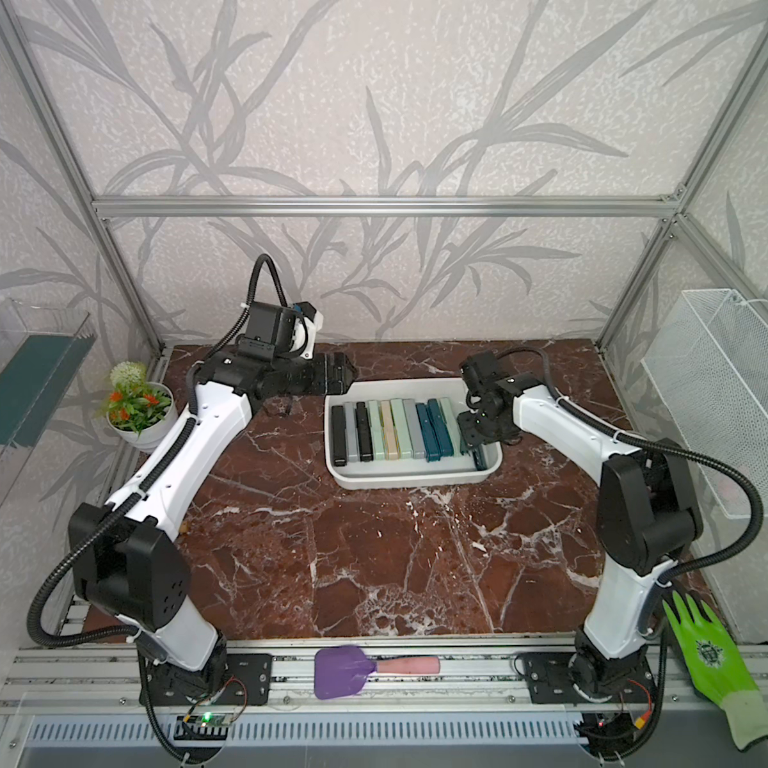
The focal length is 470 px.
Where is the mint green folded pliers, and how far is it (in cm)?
(377, 443), 99.9 cm
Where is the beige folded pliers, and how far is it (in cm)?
(392, 449), 99.1 cm
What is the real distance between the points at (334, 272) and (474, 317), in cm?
38.3
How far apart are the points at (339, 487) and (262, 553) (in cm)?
19.2
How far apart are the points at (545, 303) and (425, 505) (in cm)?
61.1
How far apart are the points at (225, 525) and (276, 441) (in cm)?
20.9
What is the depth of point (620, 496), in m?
0.50
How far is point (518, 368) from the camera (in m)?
1.18
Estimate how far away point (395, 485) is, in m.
0.95
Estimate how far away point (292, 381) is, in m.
0.68
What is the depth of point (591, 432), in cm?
56.9
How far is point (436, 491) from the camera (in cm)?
96.4
